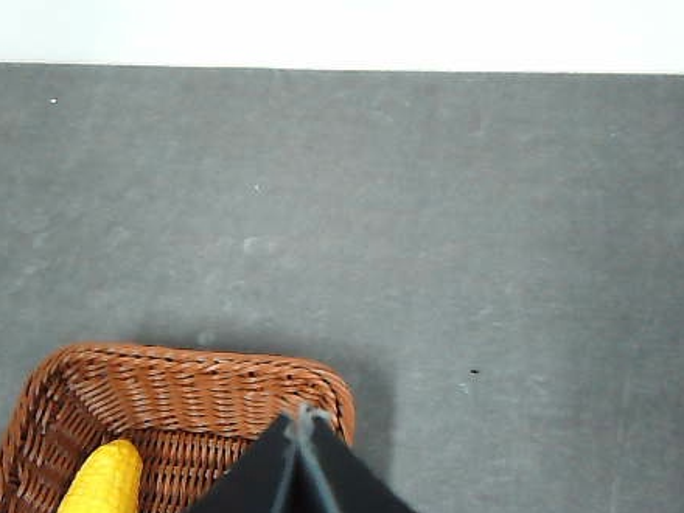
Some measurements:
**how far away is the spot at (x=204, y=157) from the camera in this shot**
about 0.573 meters

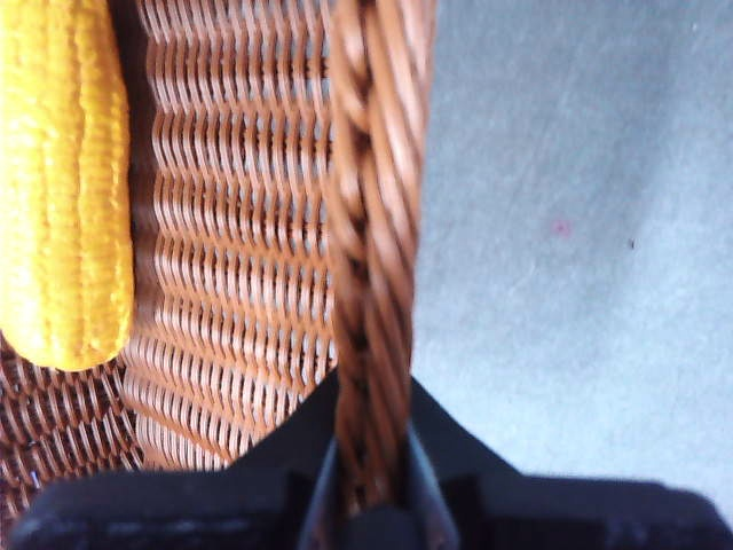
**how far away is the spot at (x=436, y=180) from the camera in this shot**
about 0.305 meters

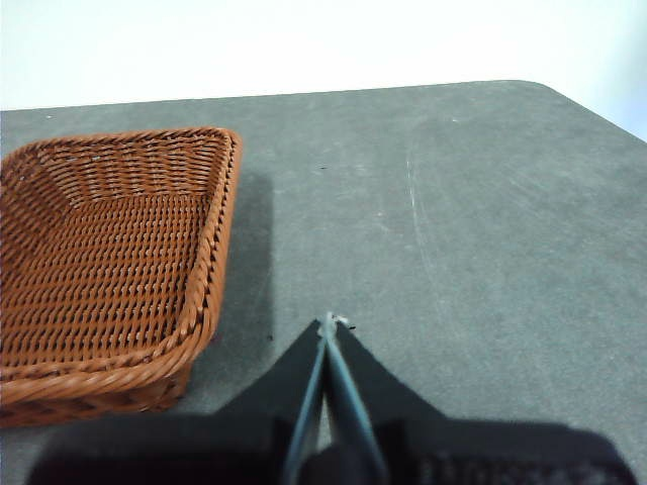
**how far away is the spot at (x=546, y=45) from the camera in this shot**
about 0.716 meters

